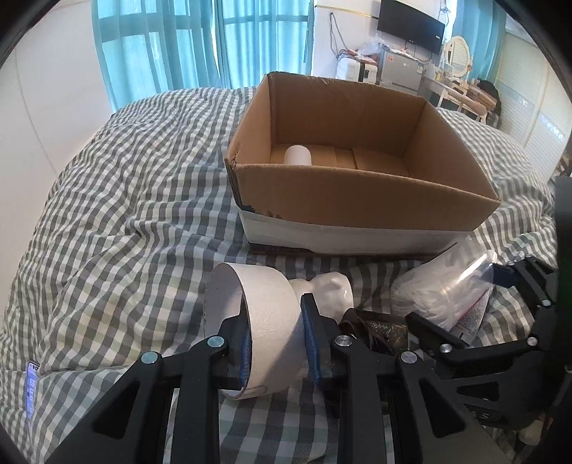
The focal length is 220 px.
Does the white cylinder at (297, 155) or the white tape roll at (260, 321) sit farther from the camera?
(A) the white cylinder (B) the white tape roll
A
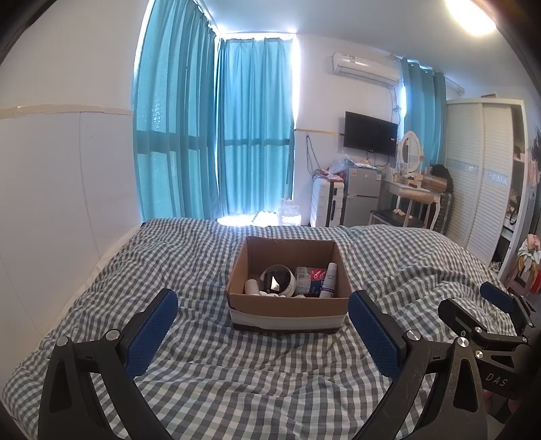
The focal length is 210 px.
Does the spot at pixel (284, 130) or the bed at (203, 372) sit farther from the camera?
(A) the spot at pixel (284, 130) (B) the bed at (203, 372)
A
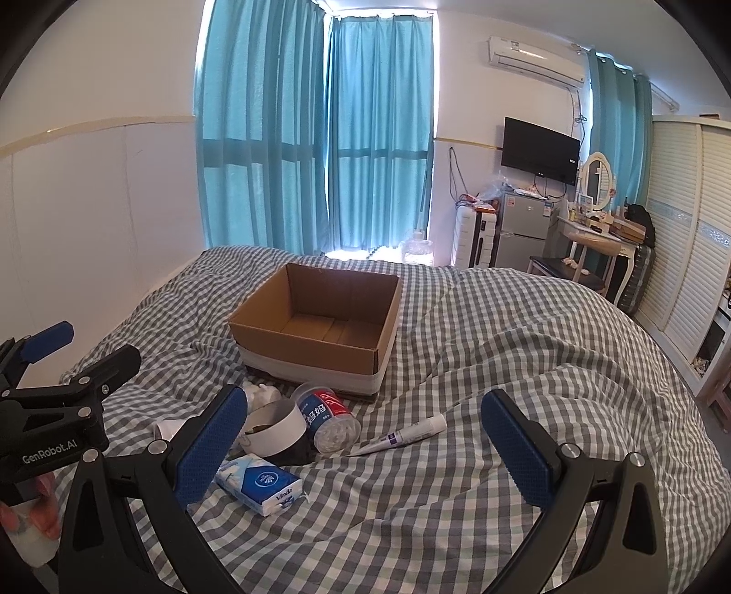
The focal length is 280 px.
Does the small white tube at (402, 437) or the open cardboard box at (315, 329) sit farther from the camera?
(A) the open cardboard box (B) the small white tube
A
